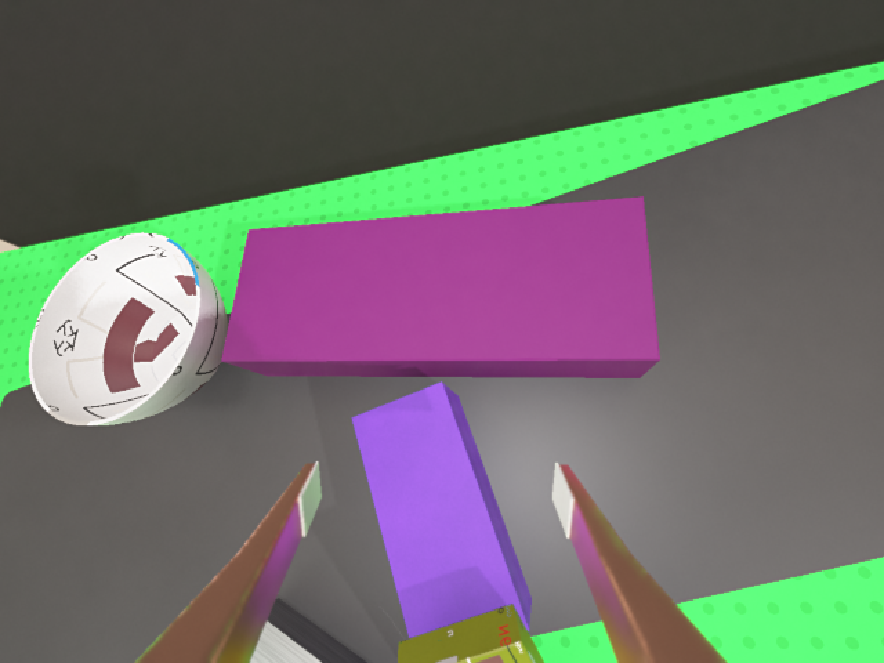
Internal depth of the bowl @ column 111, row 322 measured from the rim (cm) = 5.2
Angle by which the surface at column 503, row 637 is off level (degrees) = 47
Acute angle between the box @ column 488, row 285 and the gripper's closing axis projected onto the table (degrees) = 3
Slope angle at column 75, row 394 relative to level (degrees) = 72
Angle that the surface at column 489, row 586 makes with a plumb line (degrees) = 90
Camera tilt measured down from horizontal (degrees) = 68
